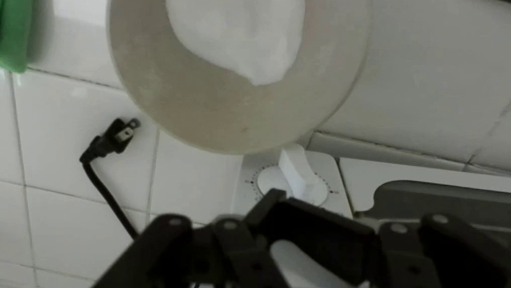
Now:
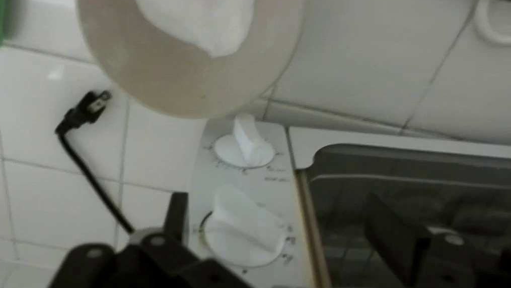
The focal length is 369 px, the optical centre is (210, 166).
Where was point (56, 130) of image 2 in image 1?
[81, 158]
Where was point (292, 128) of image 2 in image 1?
[343, 160]
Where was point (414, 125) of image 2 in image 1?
[480, 161]
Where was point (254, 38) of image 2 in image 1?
[303, 65]
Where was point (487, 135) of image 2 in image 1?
out of view
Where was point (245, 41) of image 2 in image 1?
[292, 68]
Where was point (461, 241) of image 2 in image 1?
on the gripper
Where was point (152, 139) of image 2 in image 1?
[183, 169]
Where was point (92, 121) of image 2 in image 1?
[120, 151]
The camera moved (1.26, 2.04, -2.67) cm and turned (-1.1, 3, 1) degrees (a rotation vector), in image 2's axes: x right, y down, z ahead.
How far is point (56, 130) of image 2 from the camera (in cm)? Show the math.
Same point in image 1: (81, 158)
Lens distortion: small
Without the rotation = (81, 158) rotated by (1.1, -3, -1) degrees = (59, 153)
Parallax in y = 153 − 130 = 23 px
Pixels from centre = 153 − 166 = -13 px
Depth = (focal length × move down − pixels from centre × move ahead) ÷ parallax = (369 × 2.04 − (-13) × (-2.67)) ÷ 23 = (752.76 − 34.71) ÷ 23 = 718.05 ÷ 23 = 31.2 cm
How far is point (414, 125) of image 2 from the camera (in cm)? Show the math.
Same point in image 1: (480, 161)
Lens distortion: small
Without the rotation = (480, 161) rotated by (1.1, -3, -1) degrees = (451, 150)
Parallax in x = 451 − 414 = 37 px
Pixels from centre = 451 − 210 = 241 px
Depth = (focal length × move right − pixels from centre × move ahead) ÷ parallax = (369 × 1.26 − 241 × (-2.67)) ÷ 37 = (464.94 − (-643.47)) ÷ 37 = 1108.41 ÷ 37 = 30.0 cm
